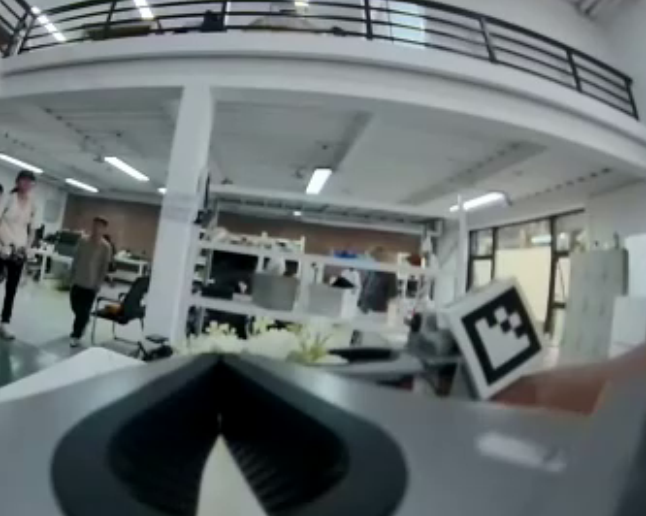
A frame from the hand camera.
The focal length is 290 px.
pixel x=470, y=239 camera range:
26 feet
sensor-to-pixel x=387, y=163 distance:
14 feet
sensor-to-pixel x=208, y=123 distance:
6 feet
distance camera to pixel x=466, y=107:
8 feet
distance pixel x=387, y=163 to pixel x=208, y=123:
10 feet
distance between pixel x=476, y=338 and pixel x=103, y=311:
12 feet
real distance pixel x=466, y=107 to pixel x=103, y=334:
15 feet
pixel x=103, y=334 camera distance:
10 feet
